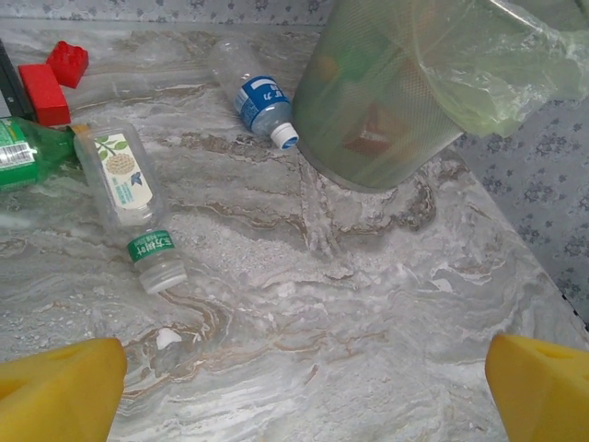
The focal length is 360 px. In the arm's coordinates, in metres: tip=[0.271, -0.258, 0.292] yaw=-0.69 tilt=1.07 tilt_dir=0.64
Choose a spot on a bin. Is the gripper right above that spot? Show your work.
Bin: at (386, 101)
Spot straight below the gripper: (177, 422)
Gap right in the image ≈ 0.141 m
Gap up in the image ≈ 0.290 m
Image right, in the arm's axes = (cos(yaw), sin(yaw)) = (cos(-0.69), sin(-0.69)) = (0.771, -0.637)
Image up, in the arm's axes = (-sin(yaw), cos(yaw)) = (0.637, 0.771)
Move = gap right × image right + gap up × image up = 0.141 × (0.771, -0.637) + 0.290 × (0.637, 0.771) = (0.293, 0.134) m
Goal = tip + move = (0.271, -0.258) + (0.293, 0.134) = (0.564, -0.124) m
Length of the move = √(0.293² + 0.134²) = 0.322 m
Lined up (within 0.02 m)? 0.322 ≥ 0.02, so no
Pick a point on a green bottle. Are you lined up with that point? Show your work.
Green bottle: at (28, 152)
Spot straight below the gripper: (177, 422)
Gap right in the image ≈ -0.171 m
Gap up in the image ≈ 0.199 m
Image right, in the arm's axes = (cos(yaw), sin(yaw)) = (cos(-0.69), sin(-0.69)) = (0.771, -0.637)
Image up, in the arm's axes = (-sin(yaw), cos(yaw)) = (0.637, 0.771)
Move = gap right × image right + gap up × image up = -0.171 × (0.771, -0.637) + 0.199 × (0.637, 0.771) = (-0.005, 0.262) m
Goal = tip + move = (0.271, -0.258) + (-0.005, 0.262) = (0.266, 0.004) m
Length of the move = √((-0.005)² + 0.262²) = 0.262 m
Lined up (within 0.02 m)? 0.262 ≥ 0.02, so no
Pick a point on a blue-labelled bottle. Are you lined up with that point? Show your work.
Blue-labelled bottle: at (256, 94)
Spot straight below the gripper: (177, 422)
Gap right in the image ≈ 0.023 m
Gap up in the image ≈ 0.356 m
Image right, in the arm's axes = (cos(yaw), sin(yaw)) = (cos(-0.69), sin(-0.69)) = (0.771, -0.637)
Image up, in the arm's axes = (-sin(yaw), cos(yaw)) = (0.637, 0.771)
Move = gap right × image right + gap up × image up = 0.023 × (0.771, -0.637) + 0.356 × (0.637, 0.771) = (0.245, 0.260) m
Goal = tip + move = (0.271, -0.258) + (0.245, 0.260) = (0.516, 0.002) m
Length of the move = √(0.245² + 0.260²) = 0.357 m
Lined up (within 0.02 m)? 0.357 ≥ 0.02, so no
